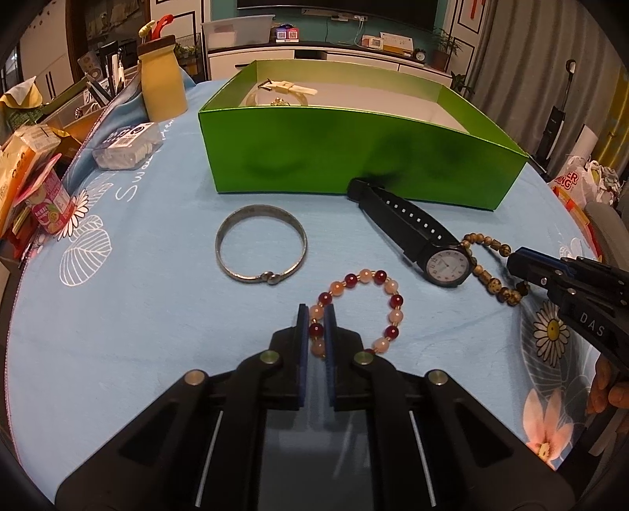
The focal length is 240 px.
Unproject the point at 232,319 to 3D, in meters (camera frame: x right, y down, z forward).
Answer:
(-0.046, 0.039, 0.126)

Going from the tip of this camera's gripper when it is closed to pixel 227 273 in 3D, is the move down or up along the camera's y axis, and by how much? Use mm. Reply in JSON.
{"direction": "up", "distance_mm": 20}

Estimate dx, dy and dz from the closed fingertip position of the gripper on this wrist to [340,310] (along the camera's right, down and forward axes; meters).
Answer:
(0.015, 0.000, 0.004)

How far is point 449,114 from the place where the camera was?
263 millimetres

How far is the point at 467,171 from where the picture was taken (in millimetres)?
166

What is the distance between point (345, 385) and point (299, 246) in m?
0.104

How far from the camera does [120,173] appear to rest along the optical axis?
0.202 metres

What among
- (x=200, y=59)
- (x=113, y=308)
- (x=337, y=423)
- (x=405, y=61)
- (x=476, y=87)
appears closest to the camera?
(x=337, y=423)

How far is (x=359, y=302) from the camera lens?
0.139 meters

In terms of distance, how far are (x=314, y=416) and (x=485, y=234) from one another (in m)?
0.204

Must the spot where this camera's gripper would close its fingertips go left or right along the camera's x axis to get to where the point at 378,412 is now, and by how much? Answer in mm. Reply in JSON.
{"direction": "right", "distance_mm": 18}

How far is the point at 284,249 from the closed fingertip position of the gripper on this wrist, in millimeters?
48

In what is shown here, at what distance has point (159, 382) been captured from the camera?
0.098 meters

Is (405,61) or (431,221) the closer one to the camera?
(431,221)

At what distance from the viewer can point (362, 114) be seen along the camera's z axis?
134 millimetres

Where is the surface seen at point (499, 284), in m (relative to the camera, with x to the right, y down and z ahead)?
(0.140, 0.027, 0.142)

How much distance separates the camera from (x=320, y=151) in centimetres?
15.8

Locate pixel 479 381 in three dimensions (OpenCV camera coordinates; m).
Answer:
(0.103, 0.083, 0.108)

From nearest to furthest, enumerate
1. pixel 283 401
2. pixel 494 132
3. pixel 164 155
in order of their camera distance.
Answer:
pixel 283 401 → pixel 494 132 → pixel 164 155

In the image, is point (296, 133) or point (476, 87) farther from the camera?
point (476, 87)

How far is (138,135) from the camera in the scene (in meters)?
0.195

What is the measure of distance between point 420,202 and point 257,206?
0.452ft

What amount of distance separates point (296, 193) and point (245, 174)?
0.142 feet

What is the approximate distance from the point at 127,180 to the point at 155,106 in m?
0.162

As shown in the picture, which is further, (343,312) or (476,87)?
(476,87)

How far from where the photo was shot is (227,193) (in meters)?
0.186

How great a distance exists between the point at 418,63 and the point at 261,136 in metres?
2.149
